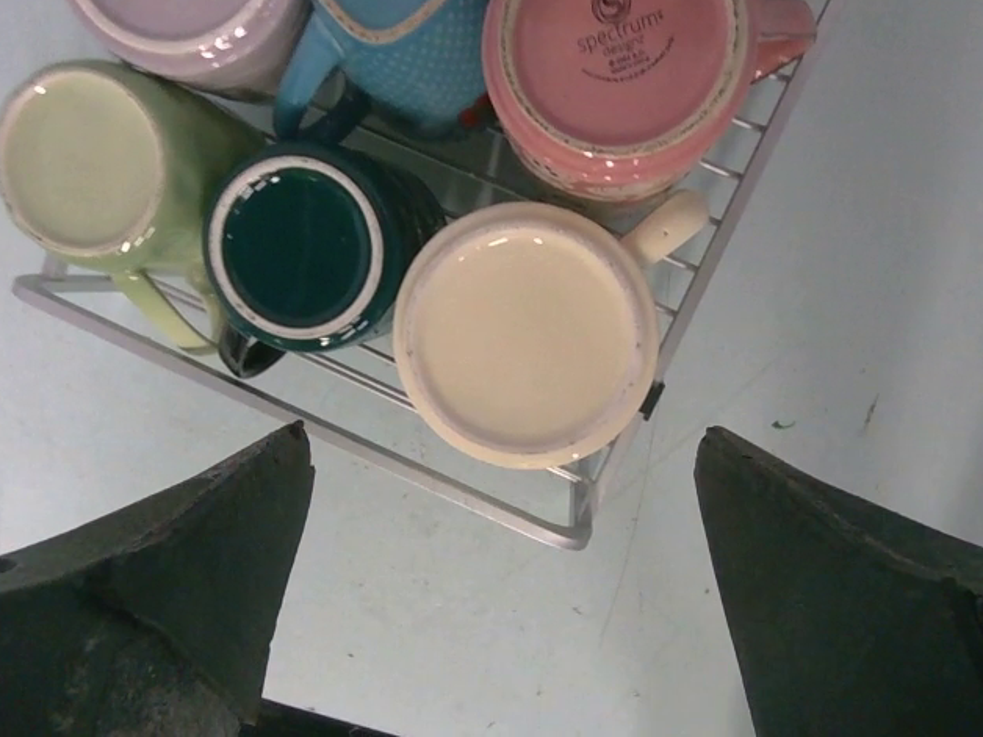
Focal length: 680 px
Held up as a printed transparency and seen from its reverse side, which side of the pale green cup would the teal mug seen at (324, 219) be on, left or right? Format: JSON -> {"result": "left"}
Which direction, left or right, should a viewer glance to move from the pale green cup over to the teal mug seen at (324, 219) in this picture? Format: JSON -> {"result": "right"}
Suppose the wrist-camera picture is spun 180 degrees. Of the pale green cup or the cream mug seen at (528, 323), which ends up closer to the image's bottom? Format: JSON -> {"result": "the pale green cup"}
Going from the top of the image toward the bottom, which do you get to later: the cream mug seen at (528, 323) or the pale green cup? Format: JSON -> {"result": "the cream mug"}
